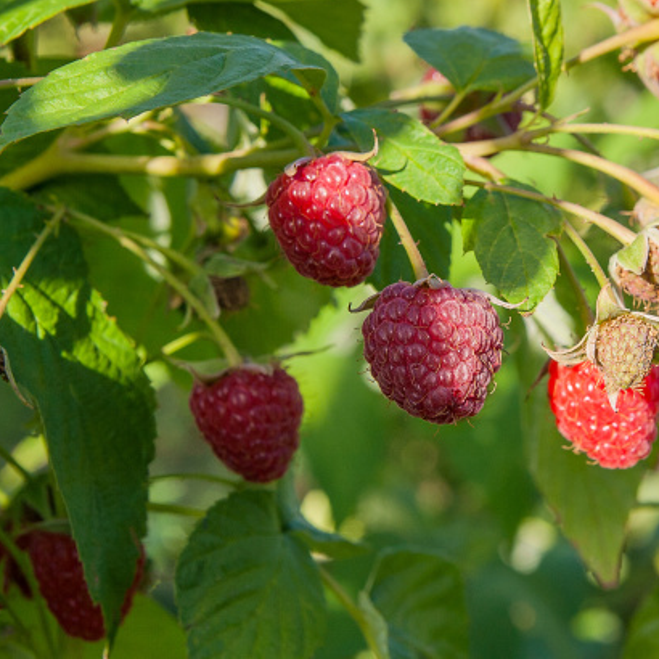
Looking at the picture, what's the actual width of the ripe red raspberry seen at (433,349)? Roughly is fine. 0.02 m
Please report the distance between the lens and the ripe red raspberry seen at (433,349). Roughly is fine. 0.21 m
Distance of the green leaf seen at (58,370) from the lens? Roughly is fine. 0.23 m
